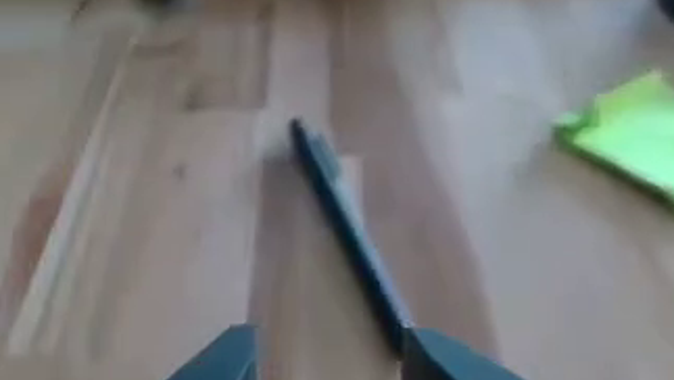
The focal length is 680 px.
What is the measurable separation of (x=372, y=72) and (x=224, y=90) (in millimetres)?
80

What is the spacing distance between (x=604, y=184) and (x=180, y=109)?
204 millimetres

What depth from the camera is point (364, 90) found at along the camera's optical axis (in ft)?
1.183

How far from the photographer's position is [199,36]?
1.335 feet

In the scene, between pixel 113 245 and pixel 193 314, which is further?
pixel 113 245

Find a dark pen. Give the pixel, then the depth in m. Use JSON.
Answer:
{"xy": [347, 236], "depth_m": 0.274}

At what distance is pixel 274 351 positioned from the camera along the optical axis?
23.3 centimetres

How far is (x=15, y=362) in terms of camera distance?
22.7 centimetres

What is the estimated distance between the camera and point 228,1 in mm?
443

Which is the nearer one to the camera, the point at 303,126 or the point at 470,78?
the point at 303,126

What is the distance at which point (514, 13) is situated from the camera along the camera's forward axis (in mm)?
426

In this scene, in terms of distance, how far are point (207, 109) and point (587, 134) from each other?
182 mm

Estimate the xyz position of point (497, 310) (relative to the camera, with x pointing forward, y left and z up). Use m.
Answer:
(0.250, -0.058, -0.044)

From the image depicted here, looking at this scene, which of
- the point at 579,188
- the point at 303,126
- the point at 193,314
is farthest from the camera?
the point at 303,126

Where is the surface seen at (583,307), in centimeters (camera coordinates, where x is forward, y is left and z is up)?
(25.0, -8.8, -4.3)

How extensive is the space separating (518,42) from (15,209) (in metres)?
0.281

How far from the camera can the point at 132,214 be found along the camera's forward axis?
287mm

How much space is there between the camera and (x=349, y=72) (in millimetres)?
375
